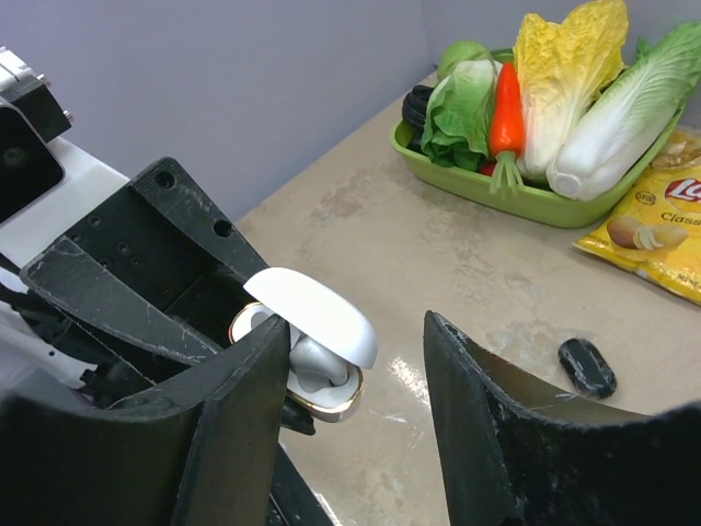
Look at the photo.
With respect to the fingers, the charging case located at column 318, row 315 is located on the left.
